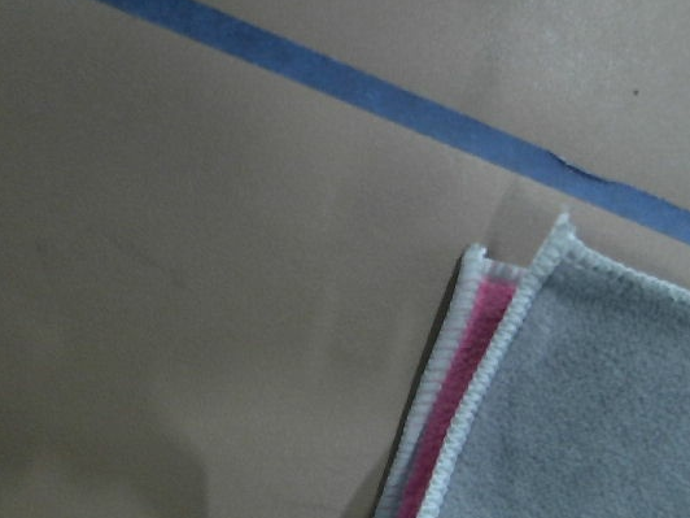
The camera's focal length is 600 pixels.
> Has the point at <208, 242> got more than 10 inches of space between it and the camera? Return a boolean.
false
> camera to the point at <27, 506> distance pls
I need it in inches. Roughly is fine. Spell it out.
six inches
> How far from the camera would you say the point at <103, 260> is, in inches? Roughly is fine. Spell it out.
six inches
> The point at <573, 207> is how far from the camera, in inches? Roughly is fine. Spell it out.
seven inches
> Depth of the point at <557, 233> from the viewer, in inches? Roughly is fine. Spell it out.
seven inches
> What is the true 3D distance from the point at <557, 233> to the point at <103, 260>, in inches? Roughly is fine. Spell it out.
five inches
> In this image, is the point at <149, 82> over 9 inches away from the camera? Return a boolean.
false
